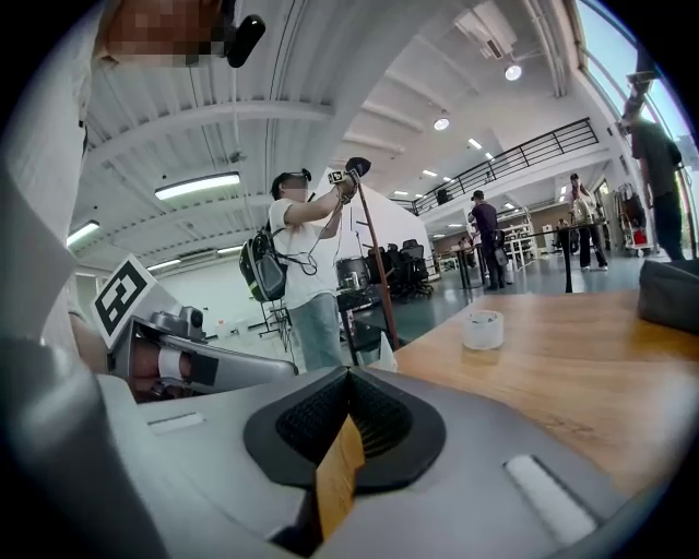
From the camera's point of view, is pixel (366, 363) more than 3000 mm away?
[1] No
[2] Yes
1
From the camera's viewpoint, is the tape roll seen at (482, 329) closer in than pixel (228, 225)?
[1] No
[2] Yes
2
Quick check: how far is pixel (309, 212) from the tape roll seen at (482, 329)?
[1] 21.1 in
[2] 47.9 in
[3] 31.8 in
3
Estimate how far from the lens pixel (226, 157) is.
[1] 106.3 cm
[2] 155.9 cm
2
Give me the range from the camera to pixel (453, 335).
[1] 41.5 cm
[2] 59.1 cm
1
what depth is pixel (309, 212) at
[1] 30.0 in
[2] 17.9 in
1
